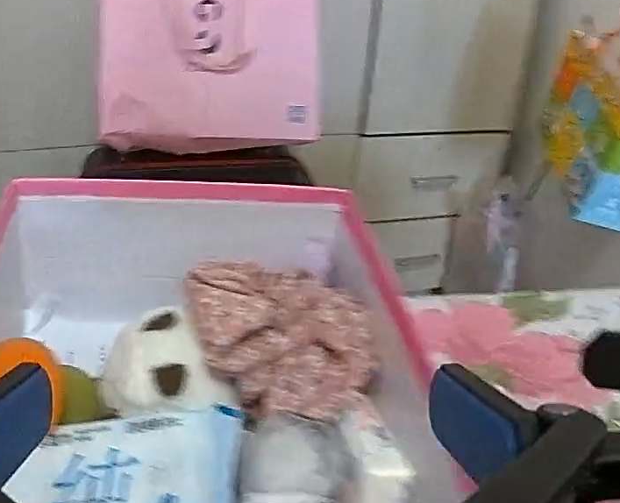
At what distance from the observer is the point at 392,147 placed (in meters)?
1.216

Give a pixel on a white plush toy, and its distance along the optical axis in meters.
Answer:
(154, 367), 0.310 meters

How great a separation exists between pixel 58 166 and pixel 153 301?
0.698 metres

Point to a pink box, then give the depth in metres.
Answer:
[174, 189], 0.378 metres

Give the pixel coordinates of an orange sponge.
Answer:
(12, 358)

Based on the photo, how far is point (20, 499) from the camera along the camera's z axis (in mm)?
264

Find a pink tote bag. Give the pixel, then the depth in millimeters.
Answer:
(210, 65), 886 millimeters

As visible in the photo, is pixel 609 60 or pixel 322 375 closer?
pixel 322 375

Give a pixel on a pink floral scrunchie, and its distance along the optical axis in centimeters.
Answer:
[286,338], 32.1 centimeters

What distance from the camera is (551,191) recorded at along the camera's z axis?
1.191 meters

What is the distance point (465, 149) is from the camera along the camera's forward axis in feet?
4.190

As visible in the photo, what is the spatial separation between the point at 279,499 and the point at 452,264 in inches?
45.91

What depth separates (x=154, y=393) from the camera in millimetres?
303

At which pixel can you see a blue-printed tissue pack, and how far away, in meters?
(131, 483), 0.263 meters

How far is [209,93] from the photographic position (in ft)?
2.922

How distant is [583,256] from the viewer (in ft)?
3.598

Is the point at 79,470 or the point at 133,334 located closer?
the point at 79,470

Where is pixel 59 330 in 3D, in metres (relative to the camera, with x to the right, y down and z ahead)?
(-0.162, 0.053, 0.402)

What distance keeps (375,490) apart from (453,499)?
0.050m

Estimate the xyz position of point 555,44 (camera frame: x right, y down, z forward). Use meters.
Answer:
(0.475, -0.384, 1.140)

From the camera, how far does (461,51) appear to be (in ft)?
3.777

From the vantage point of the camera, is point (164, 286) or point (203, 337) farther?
point (164, 286)

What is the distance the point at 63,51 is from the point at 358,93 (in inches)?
19.97
